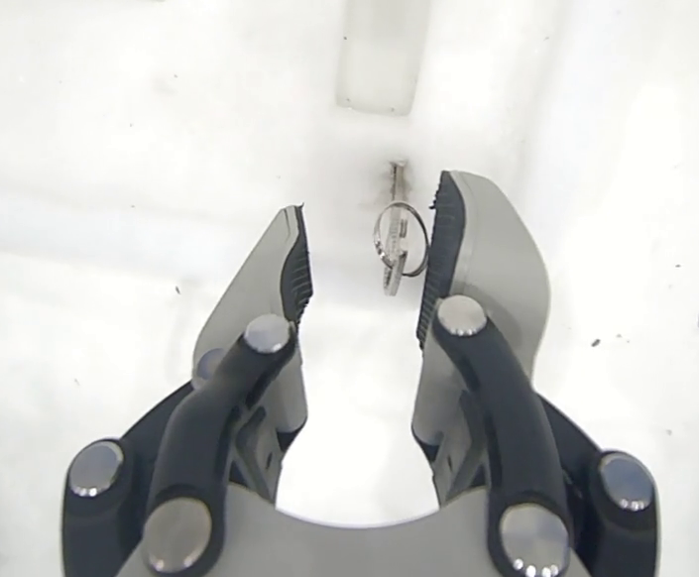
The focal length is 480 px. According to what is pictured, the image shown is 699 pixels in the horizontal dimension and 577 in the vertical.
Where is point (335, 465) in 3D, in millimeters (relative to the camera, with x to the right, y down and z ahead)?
(-7, 86, 247)

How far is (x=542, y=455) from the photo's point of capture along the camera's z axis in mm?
69

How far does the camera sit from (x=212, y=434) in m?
0.073

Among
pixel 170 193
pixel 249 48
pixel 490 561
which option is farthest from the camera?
pixel 170 193

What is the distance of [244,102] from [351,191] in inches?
1.75

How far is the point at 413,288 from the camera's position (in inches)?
7.64

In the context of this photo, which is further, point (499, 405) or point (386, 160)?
point (386, 160)

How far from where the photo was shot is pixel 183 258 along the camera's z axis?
19.8 cm

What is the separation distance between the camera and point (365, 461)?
0.244 m

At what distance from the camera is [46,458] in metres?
0.268

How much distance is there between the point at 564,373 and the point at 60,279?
22.1 cm

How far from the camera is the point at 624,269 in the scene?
0.179m

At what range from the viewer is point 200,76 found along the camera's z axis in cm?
14.2

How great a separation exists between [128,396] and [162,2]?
179 mm

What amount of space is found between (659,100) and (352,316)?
14.2 cm

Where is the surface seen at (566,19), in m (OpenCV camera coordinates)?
(0.064, -0.079, 0.125)

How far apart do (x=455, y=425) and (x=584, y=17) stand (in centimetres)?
12.4

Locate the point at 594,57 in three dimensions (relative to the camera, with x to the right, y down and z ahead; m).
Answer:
(0.078, -0.073, 0.136)

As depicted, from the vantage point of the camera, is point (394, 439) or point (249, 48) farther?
point (394, 439)

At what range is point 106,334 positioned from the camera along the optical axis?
8.75 inches

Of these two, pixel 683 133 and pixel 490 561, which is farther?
pixel 683 133

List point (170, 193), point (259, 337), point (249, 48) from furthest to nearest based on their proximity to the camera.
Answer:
point (170, 193) > point (249, 48) > point (259, 337)

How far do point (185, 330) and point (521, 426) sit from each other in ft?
0.570
